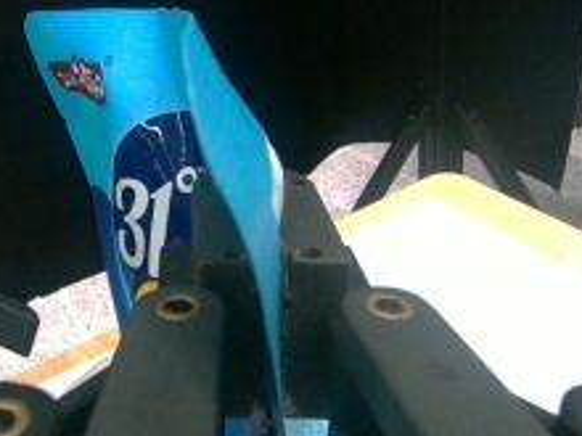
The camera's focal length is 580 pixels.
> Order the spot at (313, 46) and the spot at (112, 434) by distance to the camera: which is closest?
The spot at (112, 434)
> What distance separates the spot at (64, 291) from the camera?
About 124.1 centimeters
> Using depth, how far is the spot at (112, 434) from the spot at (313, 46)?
About 136.9 centimeters
